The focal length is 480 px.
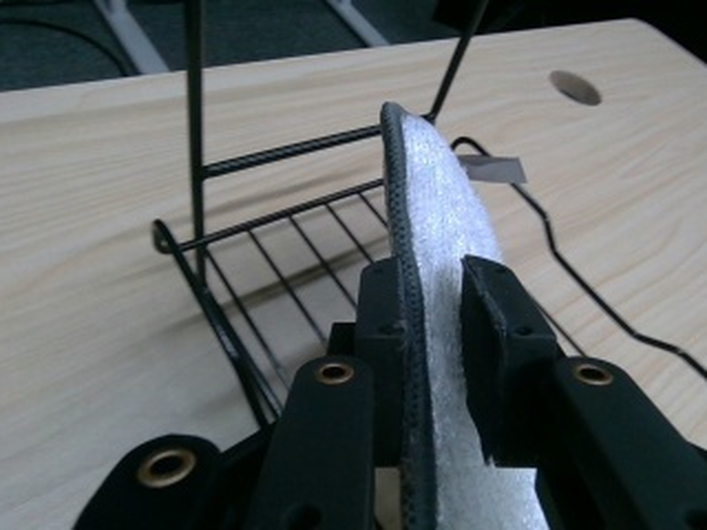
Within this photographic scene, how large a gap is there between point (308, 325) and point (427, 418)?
0.402 feet

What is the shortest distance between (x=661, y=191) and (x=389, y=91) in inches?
8.34

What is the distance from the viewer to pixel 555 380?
6.8 cm

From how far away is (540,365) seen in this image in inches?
2.96

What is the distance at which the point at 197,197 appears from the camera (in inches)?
6.33

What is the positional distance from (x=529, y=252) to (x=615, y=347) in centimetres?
6.7

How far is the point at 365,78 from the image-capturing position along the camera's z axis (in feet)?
1.07

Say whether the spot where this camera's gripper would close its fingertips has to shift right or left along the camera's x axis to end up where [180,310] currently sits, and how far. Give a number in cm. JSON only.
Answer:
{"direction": "left", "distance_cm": 8.7}

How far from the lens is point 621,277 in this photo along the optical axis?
0.885 ft

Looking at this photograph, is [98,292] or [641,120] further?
[641,120]

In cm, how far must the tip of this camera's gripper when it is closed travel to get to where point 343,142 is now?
9.0

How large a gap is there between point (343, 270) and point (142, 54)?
1.45 metres

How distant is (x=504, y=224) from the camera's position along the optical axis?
273 millimetres

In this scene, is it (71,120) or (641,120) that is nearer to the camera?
(71,120)

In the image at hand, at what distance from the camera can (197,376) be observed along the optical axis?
181 mm

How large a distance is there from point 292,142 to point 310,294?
0.10m

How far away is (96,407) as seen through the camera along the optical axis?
0.17 metres

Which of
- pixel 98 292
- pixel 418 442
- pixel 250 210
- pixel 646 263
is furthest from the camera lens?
pixel 646 263

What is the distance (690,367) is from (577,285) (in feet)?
0.23

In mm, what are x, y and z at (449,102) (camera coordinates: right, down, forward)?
(69, -116, 337)

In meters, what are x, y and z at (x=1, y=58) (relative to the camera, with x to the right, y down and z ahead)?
(-0.886, -0.522, 1.277)

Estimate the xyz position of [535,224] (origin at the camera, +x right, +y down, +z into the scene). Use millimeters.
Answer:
(109, -24, 279)

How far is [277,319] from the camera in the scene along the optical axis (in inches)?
8.01

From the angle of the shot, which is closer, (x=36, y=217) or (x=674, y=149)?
(x=36, y=217)

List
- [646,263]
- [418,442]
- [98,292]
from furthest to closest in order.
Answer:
[646,263]
[98,292]
[418,442]

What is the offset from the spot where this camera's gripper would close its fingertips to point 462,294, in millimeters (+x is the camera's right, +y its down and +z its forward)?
(4, -1, -13)

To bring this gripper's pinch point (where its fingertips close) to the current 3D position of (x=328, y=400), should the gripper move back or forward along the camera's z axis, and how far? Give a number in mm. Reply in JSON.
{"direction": "back", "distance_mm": 47}
